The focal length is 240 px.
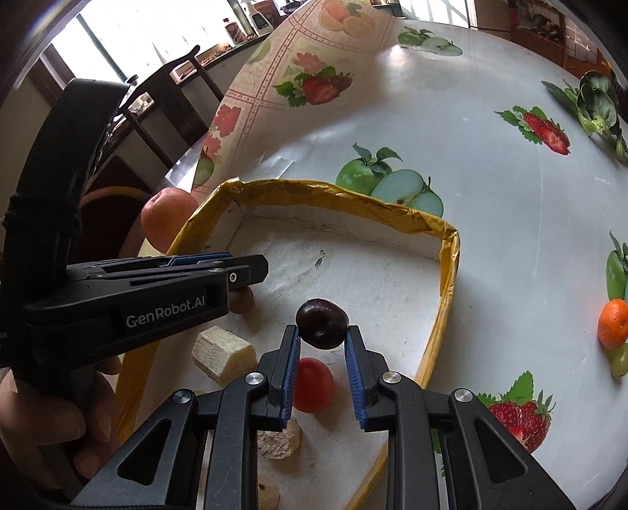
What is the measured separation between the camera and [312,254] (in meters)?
0.18

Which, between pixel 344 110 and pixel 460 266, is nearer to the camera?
pixel 460 266

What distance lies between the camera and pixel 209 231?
18.5 centimetres

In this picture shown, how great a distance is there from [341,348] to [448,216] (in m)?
0.12

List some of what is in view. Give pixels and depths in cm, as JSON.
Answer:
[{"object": "tray", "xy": [446, 274], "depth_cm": 11.5}, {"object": "red tomato", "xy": [312, 387], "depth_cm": 11.5}, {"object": "dark plum", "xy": [322, 323], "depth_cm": 11.6}]

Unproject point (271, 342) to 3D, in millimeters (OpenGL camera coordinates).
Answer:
(-34, -50, -158)

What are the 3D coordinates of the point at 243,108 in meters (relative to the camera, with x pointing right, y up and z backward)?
(-0.092, 0.191, -0.229)

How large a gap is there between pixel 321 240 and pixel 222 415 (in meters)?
0.14

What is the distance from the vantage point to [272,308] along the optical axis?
0.555 ft

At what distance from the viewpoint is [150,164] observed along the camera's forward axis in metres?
0.81

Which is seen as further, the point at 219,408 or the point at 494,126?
the point at 494,126

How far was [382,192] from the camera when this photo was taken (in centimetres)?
17.6

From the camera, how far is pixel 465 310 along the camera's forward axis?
129mm

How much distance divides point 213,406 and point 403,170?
0.627 ft

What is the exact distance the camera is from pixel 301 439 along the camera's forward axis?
0.12 m

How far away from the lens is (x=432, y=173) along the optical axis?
0.16m

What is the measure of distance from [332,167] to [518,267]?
0.17 metres

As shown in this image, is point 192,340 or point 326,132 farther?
point 326,132
